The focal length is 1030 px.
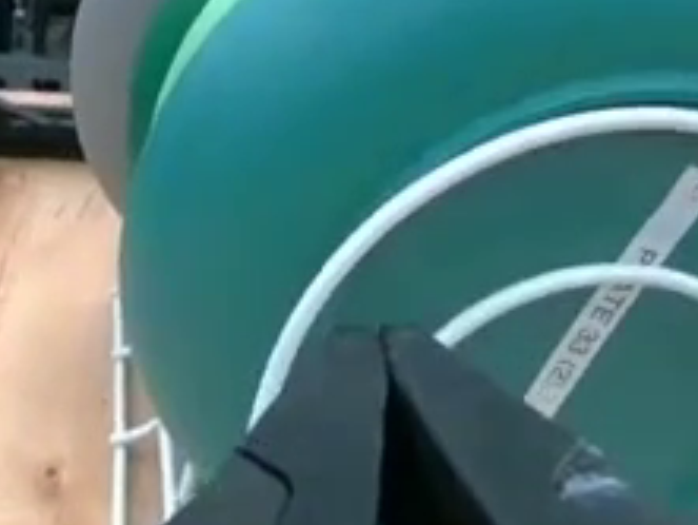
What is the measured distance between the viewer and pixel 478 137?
0.207 m

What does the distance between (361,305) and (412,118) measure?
40 millimetres

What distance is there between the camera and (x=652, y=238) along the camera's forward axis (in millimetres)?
220

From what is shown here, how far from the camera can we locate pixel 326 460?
0.073 metres

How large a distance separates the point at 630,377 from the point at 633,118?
0.200 ft

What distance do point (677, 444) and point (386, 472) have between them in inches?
6.79

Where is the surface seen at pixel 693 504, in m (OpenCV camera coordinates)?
(0.080, 0.056, 0.250)

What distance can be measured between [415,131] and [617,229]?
0.048 metres

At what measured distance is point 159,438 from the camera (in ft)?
1.401

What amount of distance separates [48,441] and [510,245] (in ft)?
0.874

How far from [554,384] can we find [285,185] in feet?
0.244

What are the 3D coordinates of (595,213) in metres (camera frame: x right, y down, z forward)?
(0.051, -0.010, 0.215)

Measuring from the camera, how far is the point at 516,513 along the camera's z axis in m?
0.067

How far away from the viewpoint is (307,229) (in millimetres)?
213

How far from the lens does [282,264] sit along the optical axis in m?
0.216

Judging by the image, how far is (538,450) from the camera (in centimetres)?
7.6

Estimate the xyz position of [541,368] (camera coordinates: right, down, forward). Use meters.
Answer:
(0.041, 0.023, 0.228)

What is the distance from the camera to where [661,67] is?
0.210m
